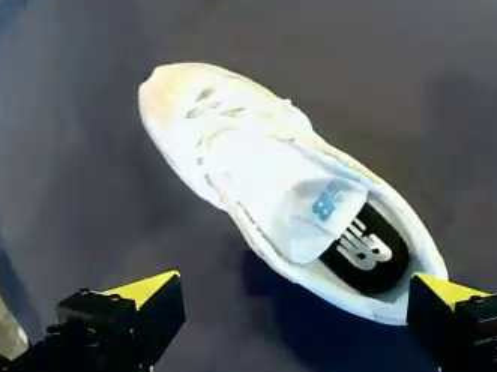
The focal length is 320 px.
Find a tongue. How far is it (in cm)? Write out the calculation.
Position in the image: (301, 206)
Edges: (258, 225), (300, 153)
Size in pixels = sqrt((300 - 258)**2 + (225 - 153)**2) = 83 px
Physical size ~ 5.2 cm
Distance = focal length * physical size / size in pixels = 320 * 5.2 / 83 = 20.0 cm
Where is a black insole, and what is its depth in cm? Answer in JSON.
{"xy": [368, 258], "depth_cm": 23.7}
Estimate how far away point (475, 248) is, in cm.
27.8
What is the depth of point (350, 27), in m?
0.305
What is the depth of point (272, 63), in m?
0.301
